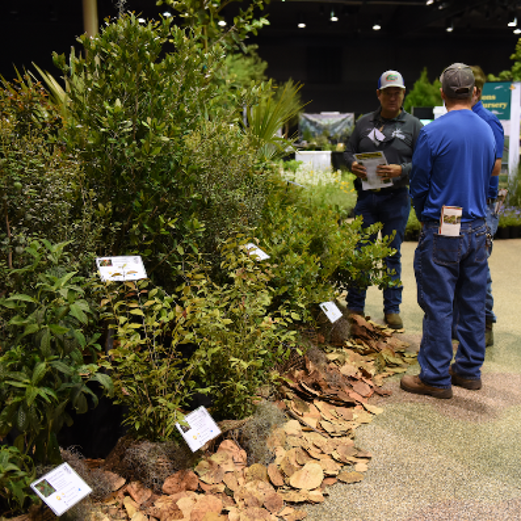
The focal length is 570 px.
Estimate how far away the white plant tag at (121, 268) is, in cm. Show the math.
Opposite edges: (98, 270), (144, 266)
Actual span ≈ 16.2 cm
Span in pixels = √((144 - 98)² + (270 - 266)²) = 46 px
Depth = focal length · actual span / span in pixels = 570 · 16.2 / 46 = 200.7 cm
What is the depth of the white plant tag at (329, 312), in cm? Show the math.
Opposite edges: (321, 302), (335, 322)
Actual span ≈ 12.9 cm
Span in pixels = √((335 - 321)² + (322 - 302)²) = 24 px
Depth = focal length · actual span / span in pixels = 570 · 12.9 / 24 = 306.4 cm
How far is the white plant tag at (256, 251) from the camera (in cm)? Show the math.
Opposite edges: (245, 244), (265, 259)
Actual span ≈ 11.4 cm
Span in pixels = √((265 - 245)² + (259 - 244)²) = 25 px
Depth = focal length · actual span / span in pixels = 570 · 11.4 / 25 = 259.9 cm
